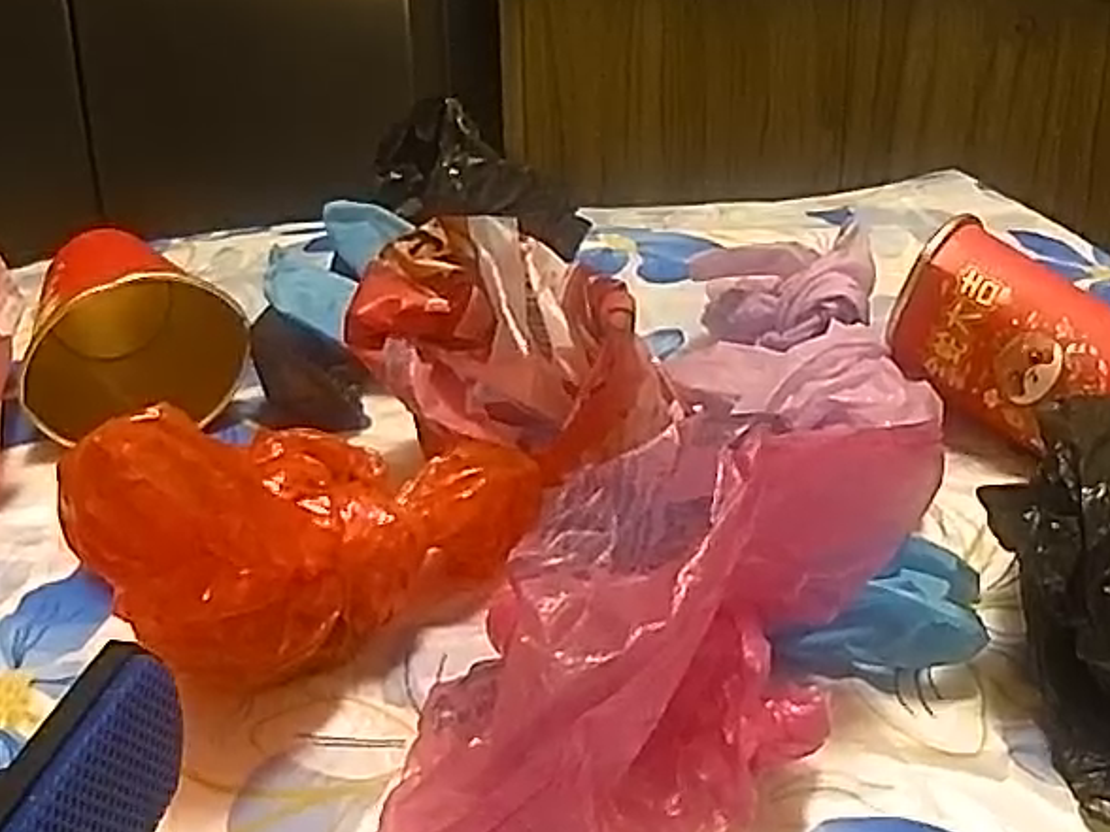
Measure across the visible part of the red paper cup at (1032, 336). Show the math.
Real size ≈ 5.3 cm
Opposite edges: (977, 421), (1068, 282)
Size in pixels = √((1068 - 977)² + (421 - 282)²) = 166 px
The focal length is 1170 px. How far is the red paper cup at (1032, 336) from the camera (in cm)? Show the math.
Depth = focal length × real size / size in pixels = 1170 × 5.3 / 166 = 37.4 cm
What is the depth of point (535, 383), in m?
0.310
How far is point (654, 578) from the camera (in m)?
0.210
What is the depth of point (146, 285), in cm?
36.0
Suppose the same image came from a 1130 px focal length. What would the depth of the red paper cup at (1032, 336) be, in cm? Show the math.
Depth = focal length × real size / size in pixels = 1130 × 5.3 / 166 = 36.1 cm
